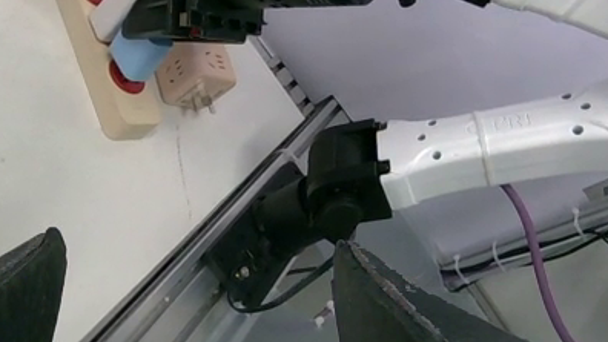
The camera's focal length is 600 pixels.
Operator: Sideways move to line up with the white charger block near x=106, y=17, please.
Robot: 9.7 centimetres left, more or less.
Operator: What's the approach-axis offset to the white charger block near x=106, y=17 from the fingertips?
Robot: The white charger block near x=106, y=17 is 34.9 centimetres ahead.
